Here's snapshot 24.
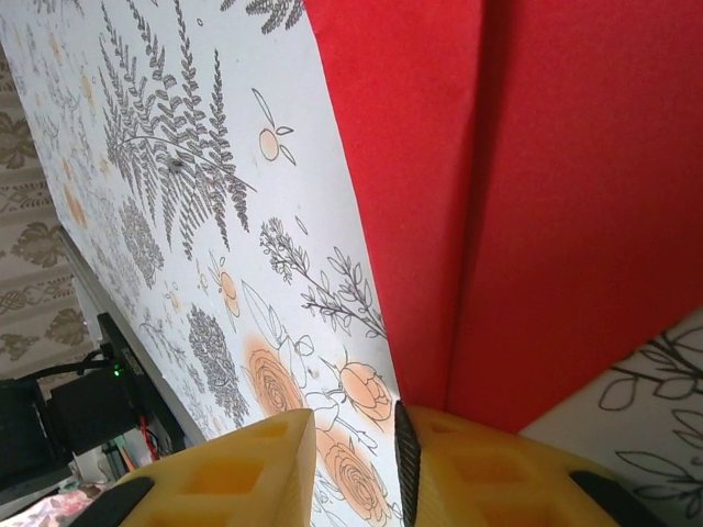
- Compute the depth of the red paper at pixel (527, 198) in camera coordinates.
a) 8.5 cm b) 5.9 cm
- b
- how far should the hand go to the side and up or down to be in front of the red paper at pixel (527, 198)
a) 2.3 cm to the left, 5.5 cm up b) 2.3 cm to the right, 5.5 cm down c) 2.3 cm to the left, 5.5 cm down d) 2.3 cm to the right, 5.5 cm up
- d
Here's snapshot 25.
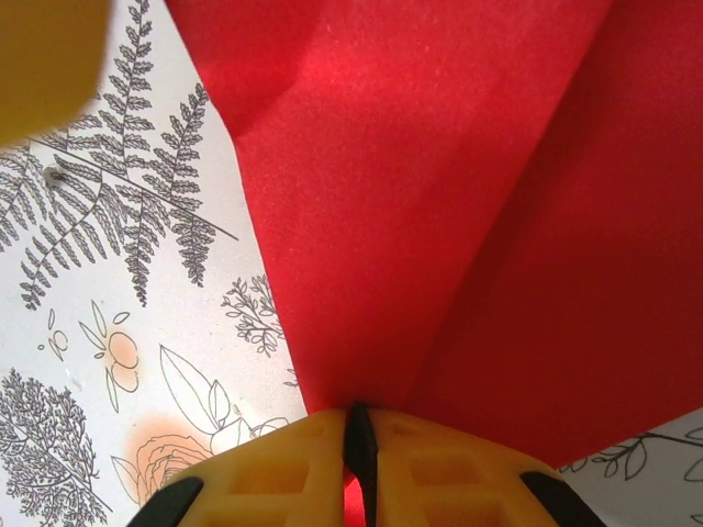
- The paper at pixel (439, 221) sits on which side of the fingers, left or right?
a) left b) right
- b
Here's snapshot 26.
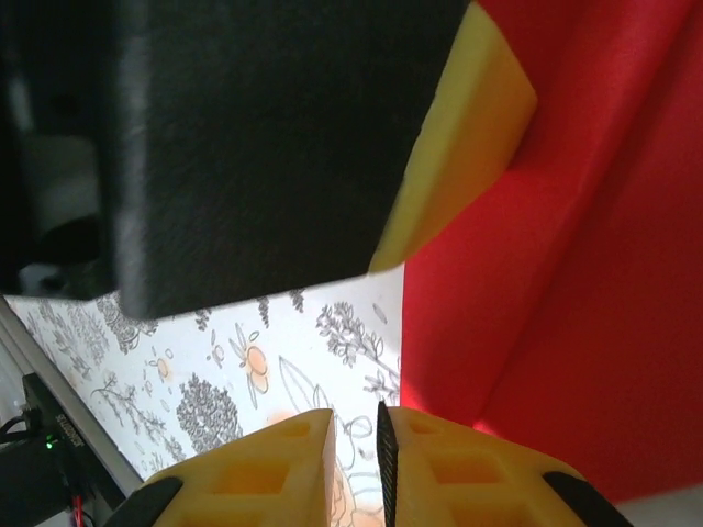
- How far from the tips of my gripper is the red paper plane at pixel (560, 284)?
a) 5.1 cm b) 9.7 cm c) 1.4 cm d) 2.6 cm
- a
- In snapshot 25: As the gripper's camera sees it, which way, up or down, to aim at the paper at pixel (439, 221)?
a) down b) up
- b
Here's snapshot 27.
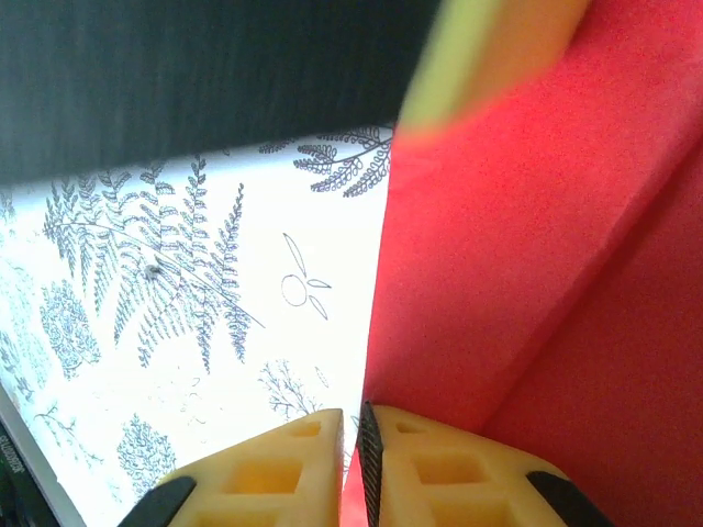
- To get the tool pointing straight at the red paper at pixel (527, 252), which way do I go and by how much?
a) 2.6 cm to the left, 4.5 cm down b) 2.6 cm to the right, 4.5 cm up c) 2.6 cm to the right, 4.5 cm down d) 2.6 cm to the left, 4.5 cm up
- b
